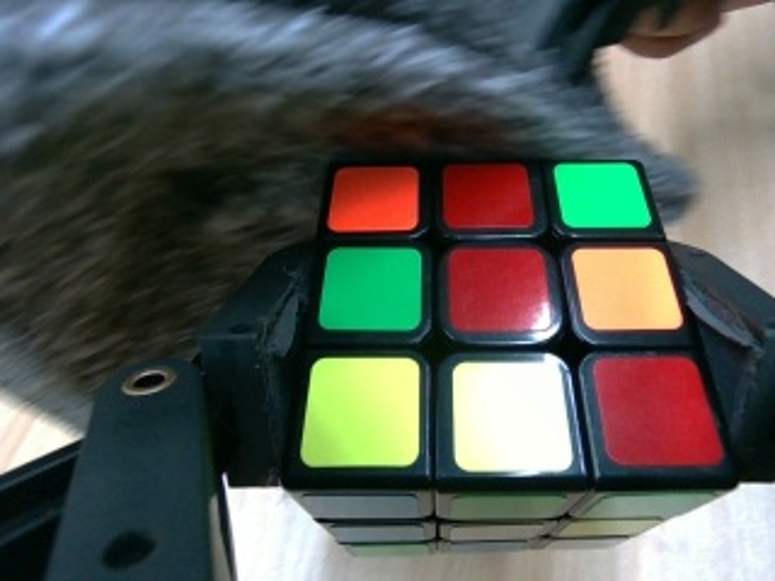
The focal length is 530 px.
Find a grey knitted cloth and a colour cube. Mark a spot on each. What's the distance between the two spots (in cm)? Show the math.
Grey knitted cloth: pixel (148, 119), depth ≈ 8.3 cm
Colour cube: pixel (504, 424), depth ≈ 7.3 cm
Gap across the image ≈ 7.2 cm
Depth gap = 8.3 − 7.3 = 1.0 cm
Total distance = √(gap across the image² + depth gap²) = √(7.2² + 1.0²) = 7.3 cm
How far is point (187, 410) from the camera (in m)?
0.064
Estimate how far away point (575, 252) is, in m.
0.089
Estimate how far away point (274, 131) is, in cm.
9.7
